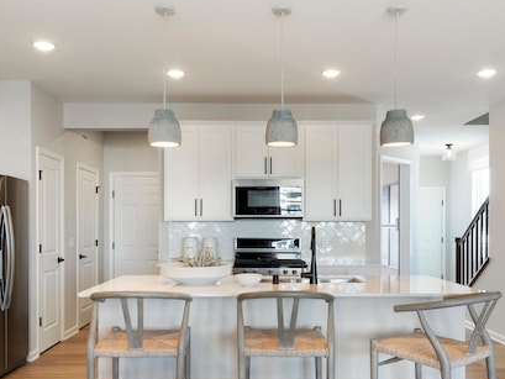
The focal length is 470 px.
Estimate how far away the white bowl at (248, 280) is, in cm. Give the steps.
Endpoints: (235, 278), (262, 277)
True span ≈ 16.1 cm
Span in pixels = √((262 - 235)² + (278 - 277)²) = 27 px
Depth = focal length · true span / span in pixels = 470 · 16.1 / 27 = 280.3 cm
